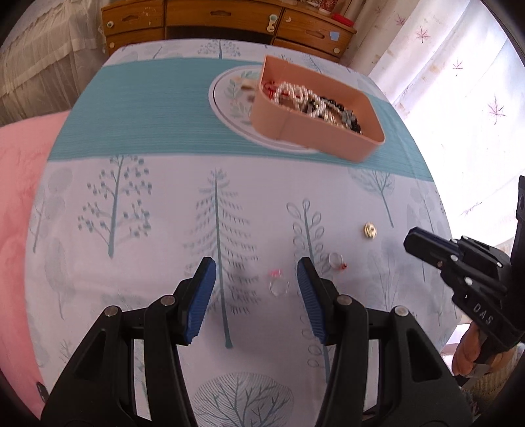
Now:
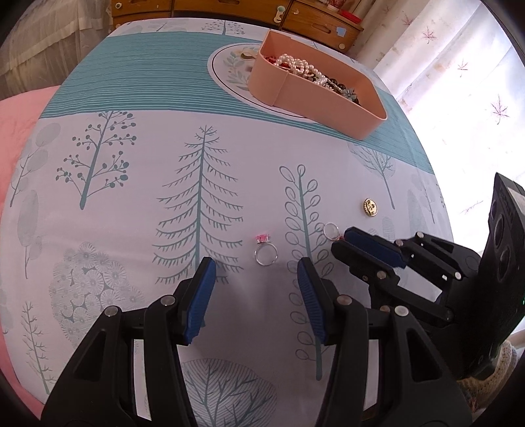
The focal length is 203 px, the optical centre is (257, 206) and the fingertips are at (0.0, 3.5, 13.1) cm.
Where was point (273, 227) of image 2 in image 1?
[284, 262]
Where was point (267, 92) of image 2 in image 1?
[270, 128]
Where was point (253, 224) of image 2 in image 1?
[267, 261]
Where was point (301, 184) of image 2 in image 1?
[306, 218]
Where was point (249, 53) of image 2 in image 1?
[248, 83]
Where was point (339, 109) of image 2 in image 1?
[339, 140]
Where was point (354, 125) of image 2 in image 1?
[353, 151]
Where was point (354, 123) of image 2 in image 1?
[354, 150]
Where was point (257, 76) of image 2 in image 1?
[259, 112]
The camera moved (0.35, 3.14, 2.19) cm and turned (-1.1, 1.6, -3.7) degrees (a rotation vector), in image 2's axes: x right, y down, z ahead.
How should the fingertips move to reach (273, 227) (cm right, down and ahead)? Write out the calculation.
Same point in image 1: (284, 262)
Lens distortion: too large to triangulate
Depth by eye ≈ 15.5 cm
Right of the camera = (x - centre x) * depth / focal length = (273 - 257) * 15.5 / 203 = 1.2 cm
Down from the camera = (y - centre y) * depth / focal length = (227 - 206) * 15.5 / 203 = 1.6 cm
From the fingertips = (right, down, depth) - fingertips = (1.2, 1.6, 15.5) - (0.0, 3.5, 13.1) = (1.2, -1.9, 2.4) cm
Between the fingers? no
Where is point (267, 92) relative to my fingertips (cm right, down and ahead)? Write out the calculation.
Same point in image 1: (270, 128)
Lens distortion: too large to triangulate
Depth by eye ≈ 19.2 cm
Right of the camera ≈ 1.1 cm
Down from the camera ≈ -12.3 cm
From the fingertips = (right, down, depth) - fingertips = (1.1, -12.3, 19.2) - (0.0, 3.5, 13.1) = (1.1, -15.8, 6.1) cm
Between the fingers? no
